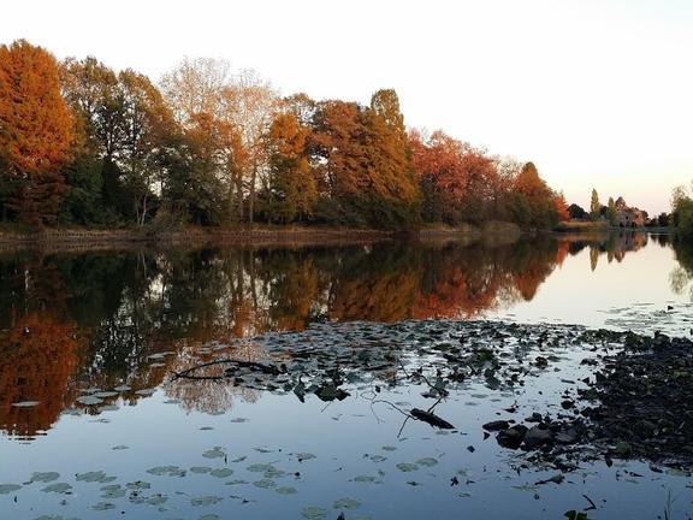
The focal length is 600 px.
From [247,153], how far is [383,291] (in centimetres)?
4100

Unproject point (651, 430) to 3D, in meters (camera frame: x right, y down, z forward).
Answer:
(3.95, 2.20, 7.60)

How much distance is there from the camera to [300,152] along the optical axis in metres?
68.0

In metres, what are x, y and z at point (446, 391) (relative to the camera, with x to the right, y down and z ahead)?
(1.64, 2.15, 9.70)

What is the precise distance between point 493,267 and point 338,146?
42882 mm

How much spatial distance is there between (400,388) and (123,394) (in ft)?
14.9

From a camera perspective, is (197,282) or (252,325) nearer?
(252,325)

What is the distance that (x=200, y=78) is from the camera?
61045 mm

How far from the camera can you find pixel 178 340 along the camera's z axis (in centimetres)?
1428

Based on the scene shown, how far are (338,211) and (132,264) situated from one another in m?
41.7

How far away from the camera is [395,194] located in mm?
77708

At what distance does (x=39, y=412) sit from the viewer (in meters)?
8.89

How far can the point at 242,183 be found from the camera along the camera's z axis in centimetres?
6399

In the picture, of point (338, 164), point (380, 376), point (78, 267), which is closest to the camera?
point (380, 376)

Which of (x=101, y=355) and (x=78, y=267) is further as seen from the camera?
(x=78, y=267)

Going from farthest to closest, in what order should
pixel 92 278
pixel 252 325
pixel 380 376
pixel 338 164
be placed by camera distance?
1. pixel 338 164
2. pixel 92 278
3. pixel 252 325
4. pixel 380 376

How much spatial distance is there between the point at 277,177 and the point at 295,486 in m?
60.6

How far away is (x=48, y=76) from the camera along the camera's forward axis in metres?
53.8

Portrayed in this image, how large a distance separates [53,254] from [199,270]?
14545mm

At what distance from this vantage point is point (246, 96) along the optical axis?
203 feet

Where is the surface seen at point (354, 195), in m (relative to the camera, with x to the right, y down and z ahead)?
(1.01, -8.12, 75.26)

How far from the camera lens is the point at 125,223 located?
191 ft

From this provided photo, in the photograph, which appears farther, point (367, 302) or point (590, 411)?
point (367, 302)
